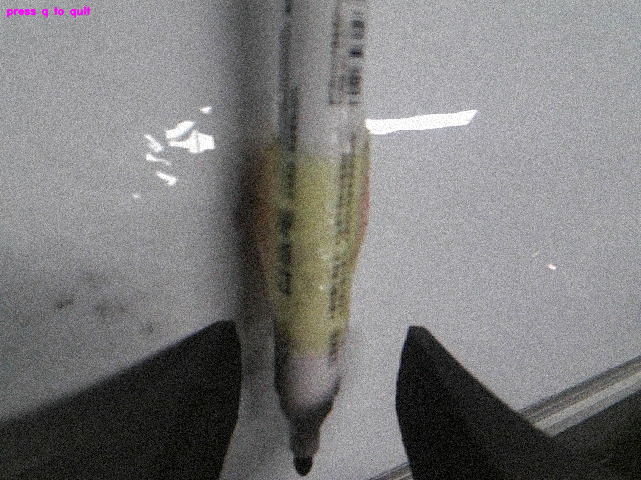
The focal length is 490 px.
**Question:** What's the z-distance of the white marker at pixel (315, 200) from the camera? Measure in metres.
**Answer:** 0.093m

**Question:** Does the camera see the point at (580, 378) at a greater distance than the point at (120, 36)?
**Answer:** Yes

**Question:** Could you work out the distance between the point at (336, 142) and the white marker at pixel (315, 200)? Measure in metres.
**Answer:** 0.012m

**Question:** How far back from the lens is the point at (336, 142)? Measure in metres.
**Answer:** 0.090m

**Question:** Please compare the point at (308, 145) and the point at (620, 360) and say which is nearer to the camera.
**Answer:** The point at (308, 145)

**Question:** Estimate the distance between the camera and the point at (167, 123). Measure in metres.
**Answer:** 0.100m

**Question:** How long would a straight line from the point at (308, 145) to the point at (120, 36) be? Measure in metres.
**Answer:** 0.040m

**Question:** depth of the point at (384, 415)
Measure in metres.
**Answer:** 0.163m

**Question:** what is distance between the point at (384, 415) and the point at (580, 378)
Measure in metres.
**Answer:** 0.111m

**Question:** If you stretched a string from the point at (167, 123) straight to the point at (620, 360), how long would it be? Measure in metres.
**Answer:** 0.236m

